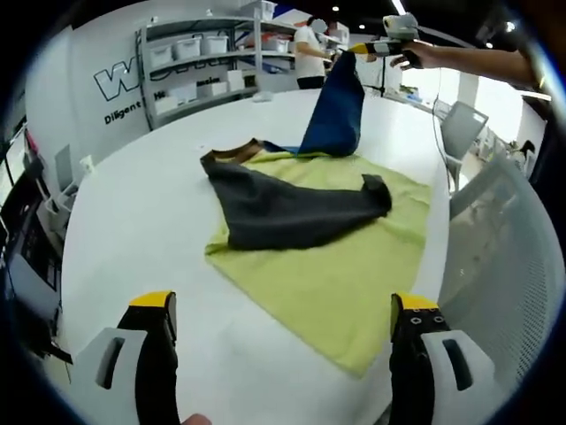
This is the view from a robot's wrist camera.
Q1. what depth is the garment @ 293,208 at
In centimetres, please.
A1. Maybe 26.0 centimeters.

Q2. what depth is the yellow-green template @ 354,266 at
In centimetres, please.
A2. Maybe 19.9 centimeters.

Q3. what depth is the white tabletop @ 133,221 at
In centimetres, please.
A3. Maybe 25.6 centimeters.

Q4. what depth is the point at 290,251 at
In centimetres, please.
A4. Maybe 21.6 centimeters.

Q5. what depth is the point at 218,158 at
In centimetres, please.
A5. Maybe 34.5 centimeters.

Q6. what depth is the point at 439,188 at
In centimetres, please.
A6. Maybe 31.3 centimeters.

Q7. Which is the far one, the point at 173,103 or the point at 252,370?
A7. The point at 173,103.

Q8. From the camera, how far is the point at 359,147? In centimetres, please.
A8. Roughly 43.8 centimeters from the viewpoint.

